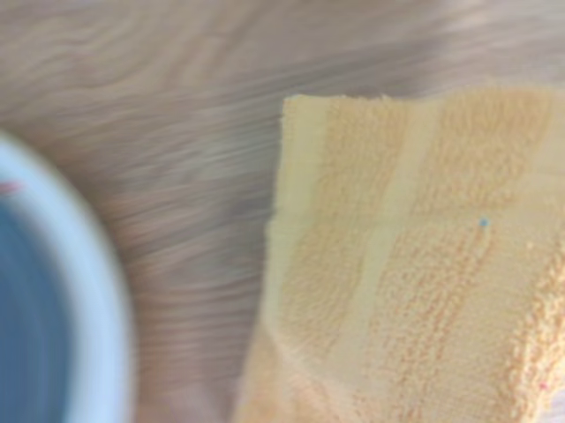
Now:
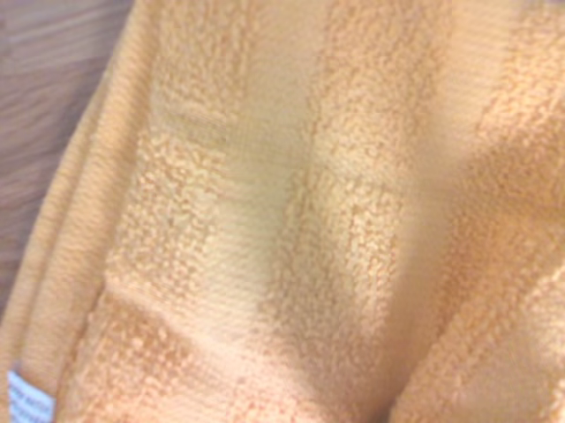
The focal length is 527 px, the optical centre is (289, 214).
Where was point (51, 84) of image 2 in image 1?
[220, 188]
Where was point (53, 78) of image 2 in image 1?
[222, 186]
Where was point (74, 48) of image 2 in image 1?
[234, 169]
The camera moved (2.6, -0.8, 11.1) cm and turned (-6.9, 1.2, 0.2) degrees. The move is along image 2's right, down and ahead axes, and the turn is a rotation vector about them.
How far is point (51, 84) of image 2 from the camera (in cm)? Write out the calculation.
Match in image 1: (220, 188)
Lens distortion: small
With the camera's turn undone = (220, 188) rotated by (6.9, -1.2, -0.2) degrees = (208, 124)
Parallax in x = 208 - 51 = 157 px
Pixels from centre = 208 - 289 = -81 px
Depth = (focal length * move right - pixels from centre * move ahead) / parallax = (527 * 2.6 - (-81) * 11.1) / 157 = (1370.2 - (-899.1)) / 157 = 2269.3 / 157 = 14.5 cm
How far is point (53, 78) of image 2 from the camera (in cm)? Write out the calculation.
Match in image 1: (222, 186)
Lens distortion: small
With the camera's turn undone = (222, 186) rotated by (6.9, -1.2, -0.2) degrees = (210, 122)
Parallax in x = 210 - 53 = 157 px
Pixels from centre = 210 - 289 = -79 px
Depth = (focal length * move right - pixels from centre * move ahead) / parallax = (527 * 2.6 - (-79) * 11.1) / 157 = (1370.2 - (-876.9)) / 157 = 2247.1 / 157 = 14.3 cm
